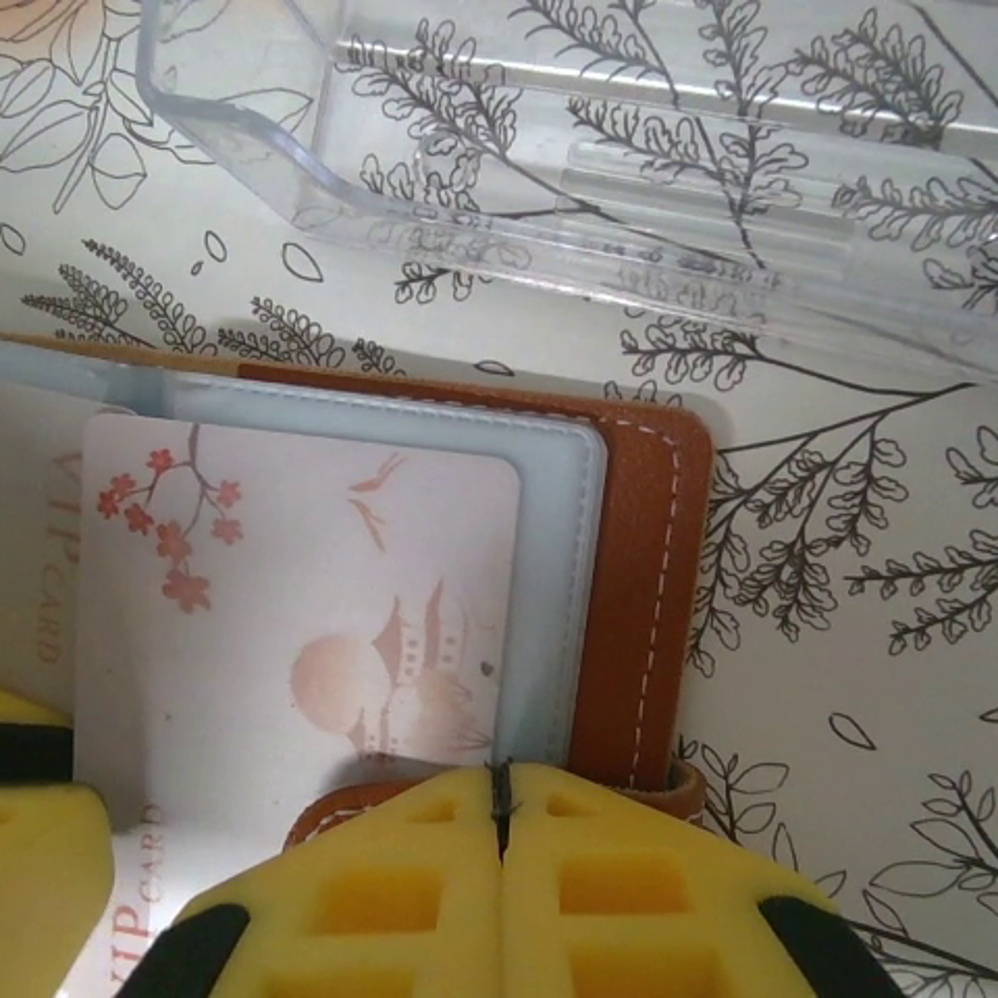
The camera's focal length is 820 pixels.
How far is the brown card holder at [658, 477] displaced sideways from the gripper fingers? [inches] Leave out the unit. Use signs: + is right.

0.7

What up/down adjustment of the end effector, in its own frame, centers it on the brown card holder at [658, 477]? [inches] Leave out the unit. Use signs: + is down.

-1.4

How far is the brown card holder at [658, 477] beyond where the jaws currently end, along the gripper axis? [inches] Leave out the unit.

0.5

